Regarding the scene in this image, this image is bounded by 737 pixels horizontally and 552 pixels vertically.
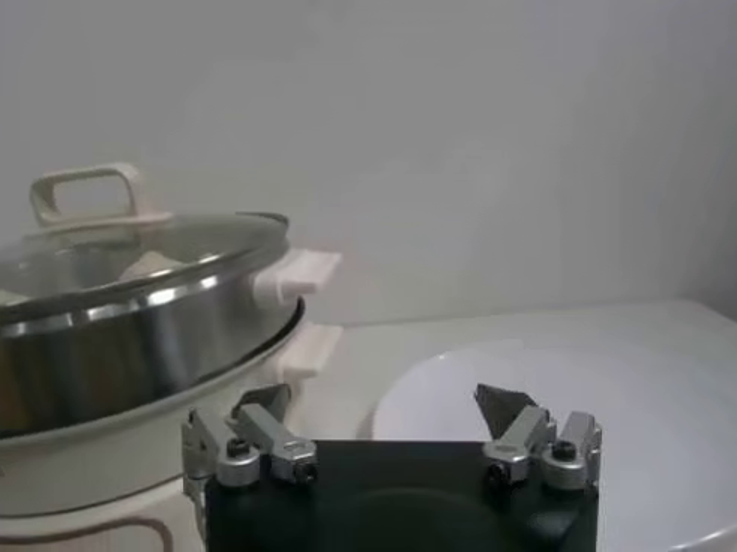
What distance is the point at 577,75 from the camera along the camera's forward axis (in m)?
0.67

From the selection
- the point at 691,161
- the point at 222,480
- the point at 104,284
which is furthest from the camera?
the point at 691,161

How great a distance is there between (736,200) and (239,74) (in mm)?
737

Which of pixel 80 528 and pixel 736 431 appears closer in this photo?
pixel 80 528

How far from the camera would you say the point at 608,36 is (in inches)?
25.84

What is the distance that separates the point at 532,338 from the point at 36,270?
0.57 meters

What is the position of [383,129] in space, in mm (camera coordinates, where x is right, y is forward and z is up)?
(21, 691, 205)

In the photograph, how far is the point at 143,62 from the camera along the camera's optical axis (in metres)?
0.68

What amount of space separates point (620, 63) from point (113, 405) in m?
0.72

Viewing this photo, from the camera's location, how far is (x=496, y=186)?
2.346 ft

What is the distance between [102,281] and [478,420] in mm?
362

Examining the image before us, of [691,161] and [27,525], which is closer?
[27,525]

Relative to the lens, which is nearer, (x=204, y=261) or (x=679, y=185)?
(x=204, y=261)

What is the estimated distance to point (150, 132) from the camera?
71.5 cm

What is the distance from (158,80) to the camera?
2.263ft

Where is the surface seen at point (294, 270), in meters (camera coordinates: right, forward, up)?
(-0.051, 0.340, 0.004)

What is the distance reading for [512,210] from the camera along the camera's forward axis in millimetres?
726

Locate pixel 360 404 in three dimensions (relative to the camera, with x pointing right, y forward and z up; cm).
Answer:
(-0.9, 54.7, -14.3)

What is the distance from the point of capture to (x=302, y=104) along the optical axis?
68.7 centimetres

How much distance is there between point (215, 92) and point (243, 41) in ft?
0.26

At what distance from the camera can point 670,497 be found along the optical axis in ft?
1.18

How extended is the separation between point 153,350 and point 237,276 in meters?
0.07

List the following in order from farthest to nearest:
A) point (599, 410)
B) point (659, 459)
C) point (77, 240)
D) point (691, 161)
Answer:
1. point (691, 161)
2. point (599, 410)
3. point (659, 459)
4. point (77, 240)
